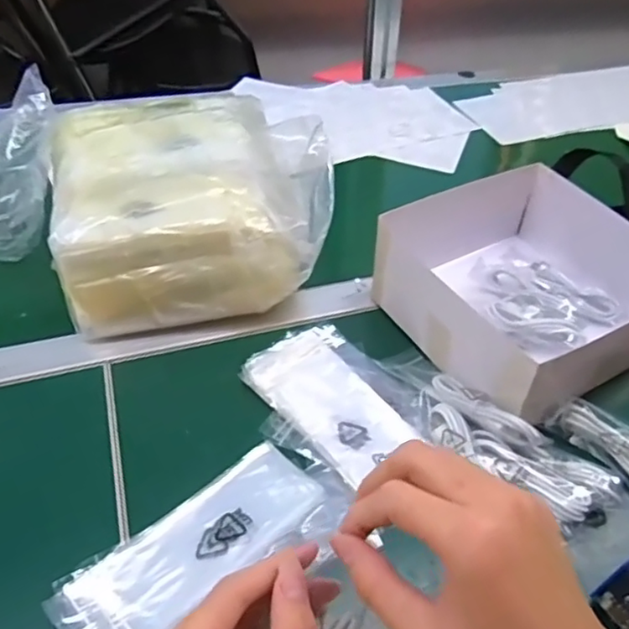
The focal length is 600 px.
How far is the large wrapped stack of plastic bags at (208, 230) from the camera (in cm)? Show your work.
Opposite edges: (50, 214), (332, 214)
Real size ≈ 26.9 cm
Size in pixels = 332 - 50 = 282 px
Depth = focal length · real size / size in pixels = 600 · 26.9 / 282 = 57.2 cm
